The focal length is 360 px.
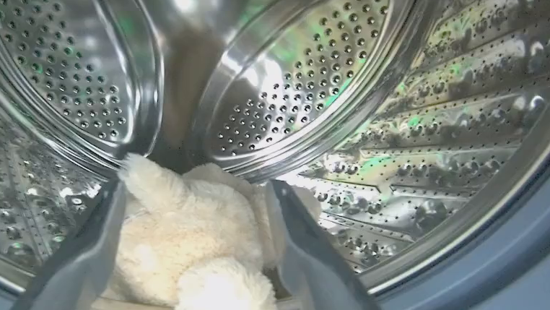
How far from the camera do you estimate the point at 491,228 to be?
0.21m

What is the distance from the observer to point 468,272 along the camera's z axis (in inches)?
8.04

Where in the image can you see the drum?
[393,156]

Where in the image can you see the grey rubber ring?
(536,295)

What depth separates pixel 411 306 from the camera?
0.695 ft

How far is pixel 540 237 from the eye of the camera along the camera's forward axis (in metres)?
0.18

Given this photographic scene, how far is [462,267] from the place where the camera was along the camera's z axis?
0.681 feet

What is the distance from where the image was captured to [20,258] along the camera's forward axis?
17.9 centimetres

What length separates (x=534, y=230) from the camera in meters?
0.19

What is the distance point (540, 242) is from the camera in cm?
18.4
